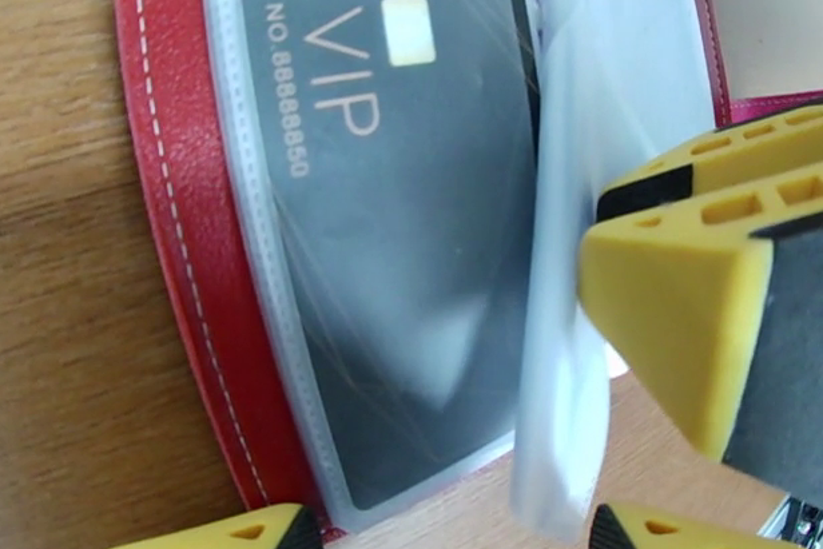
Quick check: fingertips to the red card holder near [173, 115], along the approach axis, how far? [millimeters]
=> about 11 mm
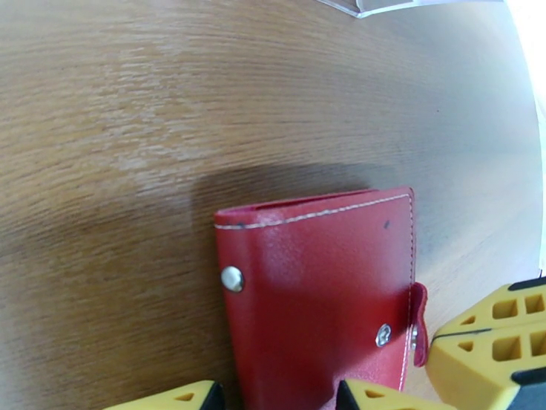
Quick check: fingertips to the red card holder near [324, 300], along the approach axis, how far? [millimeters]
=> about 10 mm
